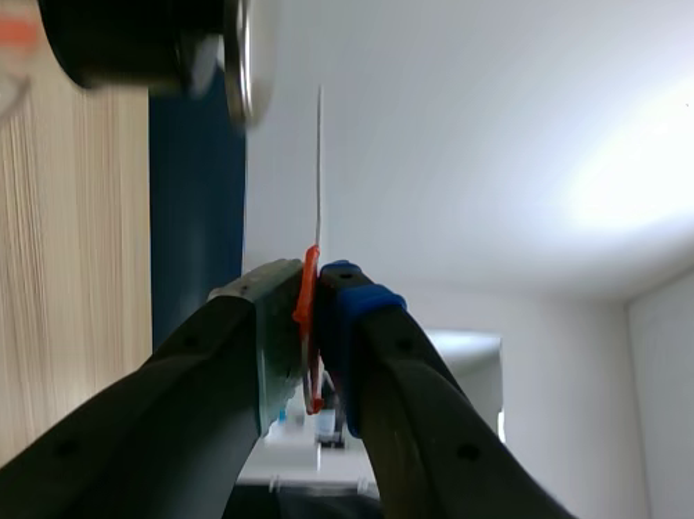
Operator: The point at (374, 407) or the point at (589, 338), farther from camera?
Robot: the point at (589, 338)
Operator: What's the range from the camera to the point at (428, 126)? In m, please.
Robot: 1.59 metres
Operator: Let me know the depth of the point at (442, 209). In m, please.
Robot: 2.06 metres
Operator: Which is closest to the camera between the point at (518, 390) and the point at (648, 33)?
Robot: the point at (648, 33)
Operator: Estimate how far from the lens the point at (402, 462) is. In m, please.
Robot: 0.07 metres
